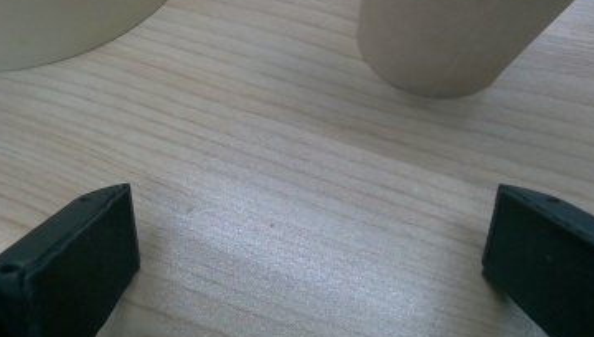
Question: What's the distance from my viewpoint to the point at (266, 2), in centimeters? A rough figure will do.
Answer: 14

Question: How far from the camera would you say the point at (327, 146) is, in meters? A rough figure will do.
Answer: 0.11

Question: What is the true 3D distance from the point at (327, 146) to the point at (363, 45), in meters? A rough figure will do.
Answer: 0.04

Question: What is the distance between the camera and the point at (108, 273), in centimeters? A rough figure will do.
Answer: 7

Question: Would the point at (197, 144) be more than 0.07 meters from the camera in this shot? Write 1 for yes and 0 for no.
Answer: 1

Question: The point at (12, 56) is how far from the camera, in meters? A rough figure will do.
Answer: 0.12

